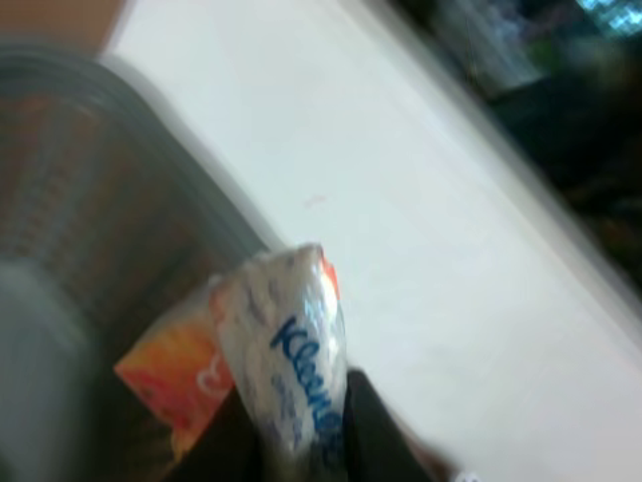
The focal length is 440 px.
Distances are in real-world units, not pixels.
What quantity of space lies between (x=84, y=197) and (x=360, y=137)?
0.313m

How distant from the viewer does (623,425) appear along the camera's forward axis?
0.578 m

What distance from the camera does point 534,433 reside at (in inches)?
25.17

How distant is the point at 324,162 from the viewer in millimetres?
560

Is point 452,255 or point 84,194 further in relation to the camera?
point 452,255

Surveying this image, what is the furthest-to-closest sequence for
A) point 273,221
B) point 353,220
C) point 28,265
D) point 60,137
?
1. point 273,221
2. point 353,220
3. point 28,265
4. point 60,137

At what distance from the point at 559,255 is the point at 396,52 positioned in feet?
0.963

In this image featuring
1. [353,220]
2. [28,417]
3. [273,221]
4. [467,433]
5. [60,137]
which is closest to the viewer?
[60,137]

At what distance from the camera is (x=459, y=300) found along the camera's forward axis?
58.2 cm

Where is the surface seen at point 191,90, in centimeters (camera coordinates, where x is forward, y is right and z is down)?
(58.0, -17.5, -20.4)

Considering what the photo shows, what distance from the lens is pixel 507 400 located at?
629 mm

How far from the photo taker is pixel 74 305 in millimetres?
427

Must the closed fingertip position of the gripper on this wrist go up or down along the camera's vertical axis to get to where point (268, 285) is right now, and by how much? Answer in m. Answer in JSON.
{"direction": "up", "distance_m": 0.026}

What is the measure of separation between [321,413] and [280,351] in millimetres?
12

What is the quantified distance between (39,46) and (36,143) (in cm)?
7.5

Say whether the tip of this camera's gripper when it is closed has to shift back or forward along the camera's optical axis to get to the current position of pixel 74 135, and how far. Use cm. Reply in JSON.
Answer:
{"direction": "forward", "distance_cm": 24.9}

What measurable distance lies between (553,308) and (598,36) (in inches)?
12.16

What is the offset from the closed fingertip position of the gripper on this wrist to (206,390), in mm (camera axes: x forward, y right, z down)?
(14, -23, 4)

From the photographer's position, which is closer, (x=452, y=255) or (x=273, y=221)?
(x=452, y=255)

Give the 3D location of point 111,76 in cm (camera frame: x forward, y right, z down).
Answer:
(35.0, -17.4, -13.6)

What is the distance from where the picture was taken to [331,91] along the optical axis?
0.515 m

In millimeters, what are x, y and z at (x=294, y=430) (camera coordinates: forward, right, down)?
(72, -4, 31)

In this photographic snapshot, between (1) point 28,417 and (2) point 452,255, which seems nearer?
(1) point 28,417

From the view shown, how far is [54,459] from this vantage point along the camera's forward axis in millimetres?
365

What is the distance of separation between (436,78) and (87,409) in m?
0.497

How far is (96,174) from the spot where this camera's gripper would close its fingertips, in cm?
32.9

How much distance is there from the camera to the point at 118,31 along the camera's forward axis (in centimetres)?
57.5
